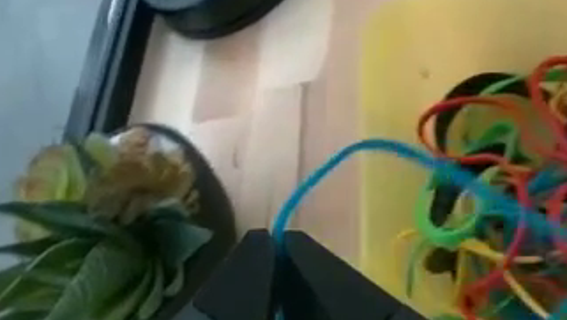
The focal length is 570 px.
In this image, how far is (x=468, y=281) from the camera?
0.632ft

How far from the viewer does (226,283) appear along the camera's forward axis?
8.1 centimetres

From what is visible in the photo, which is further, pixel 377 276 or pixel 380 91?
pixel 380 91

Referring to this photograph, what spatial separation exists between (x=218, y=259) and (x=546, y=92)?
0.146m

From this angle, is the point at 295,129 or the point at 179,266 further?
the point at 295,129

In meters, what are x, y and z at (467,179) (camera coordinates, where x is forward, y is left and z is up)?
(0.206, -0.063, -0.007)

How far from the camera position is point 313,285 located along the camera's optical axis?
8.1 centimetres

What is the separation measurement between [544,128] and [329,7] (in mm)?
156

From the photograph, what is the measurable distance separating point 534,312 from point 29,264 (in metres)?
0.166

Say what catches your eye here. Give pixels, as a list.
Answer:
- blue band (371,147)

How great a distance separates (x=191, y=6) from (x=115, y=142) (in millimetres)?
116

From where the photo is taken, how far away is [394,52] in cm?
23.7

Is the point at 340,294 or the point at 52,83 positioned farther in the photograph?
the point at 52,83

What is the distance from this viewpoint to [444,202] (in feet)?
0.683

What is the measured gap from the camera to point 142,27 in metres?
0.397

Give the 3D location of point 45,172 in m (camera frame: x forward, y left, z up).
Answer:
(0.258, 0.112, -0.006)

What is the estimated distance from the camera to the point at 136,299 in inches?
8.05

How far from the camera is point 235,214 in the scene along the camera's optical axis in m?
0.300
